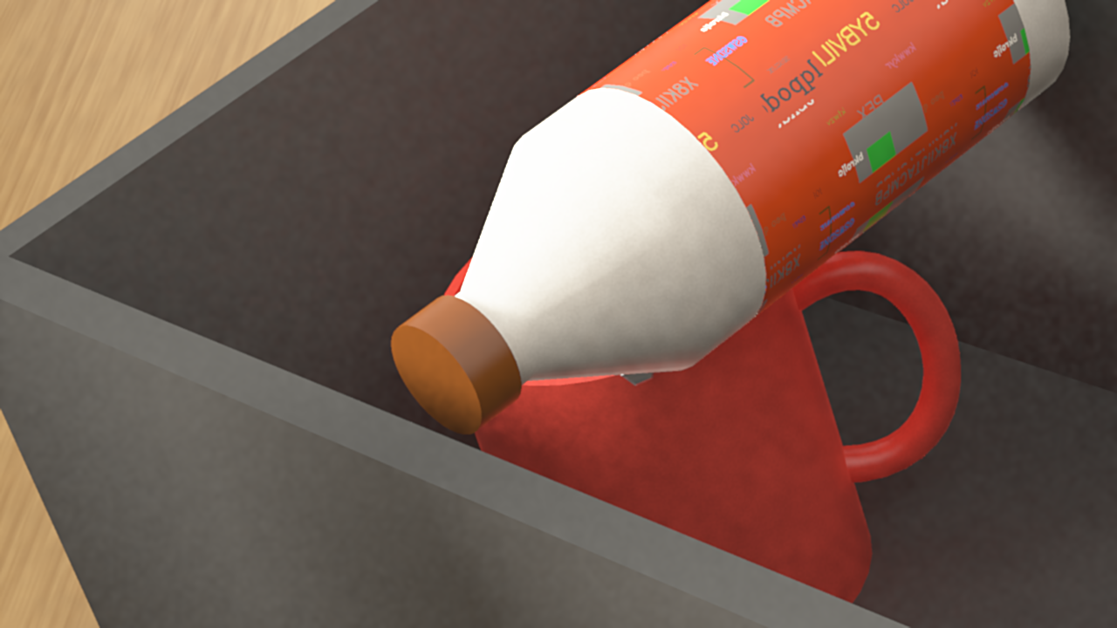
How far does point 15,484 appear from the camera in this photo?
3.796 ft

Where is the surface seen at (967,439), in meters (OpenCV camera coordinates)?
(0.113, 0.035, 1.027)

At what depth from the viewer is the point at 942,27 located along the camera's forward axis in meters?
0.90

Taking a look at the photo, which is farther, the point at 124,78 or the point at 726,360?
the point at 124,78

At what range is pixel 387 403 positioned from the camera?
3.310 feet

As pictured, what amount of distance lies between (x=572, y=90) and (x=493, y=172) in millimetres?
34

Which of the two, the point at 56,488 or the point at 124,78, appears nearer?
the point at 56,488

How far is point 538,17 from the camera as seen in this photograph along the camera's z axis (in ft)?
3.32

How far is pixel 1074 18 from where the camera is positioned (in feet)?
3.10

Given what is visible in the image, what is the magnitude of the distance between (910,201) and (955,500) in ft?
0.30

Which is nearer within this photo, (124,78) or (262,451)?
(262,451)

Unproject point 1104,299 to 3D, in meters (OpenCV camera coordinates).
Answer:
(0.147, -0.004, 1.004)

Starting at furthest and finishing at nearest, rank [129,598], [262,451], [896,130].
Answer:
[129,598], [896,130], [262,451]

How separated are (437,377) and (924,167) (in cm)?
13.6

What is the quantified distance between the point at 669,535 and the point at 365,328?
0.889ft

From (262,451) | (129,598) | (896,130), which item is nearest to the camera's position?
(262,451)

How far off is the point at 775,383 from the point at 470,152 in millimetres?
120

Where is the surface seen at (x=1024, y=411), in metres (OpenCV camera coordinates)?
(0.129, 0.027, 1.030)

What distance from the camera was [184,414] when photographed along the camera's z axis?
2.808 feet

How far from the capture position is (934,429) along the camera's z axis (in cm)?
98.1

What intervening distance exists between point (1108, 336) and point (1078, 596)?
8.8 centimetres

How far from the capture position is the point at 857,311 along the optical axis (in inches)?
43.13

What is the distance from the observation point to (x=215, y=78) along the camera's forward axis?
134.8cm
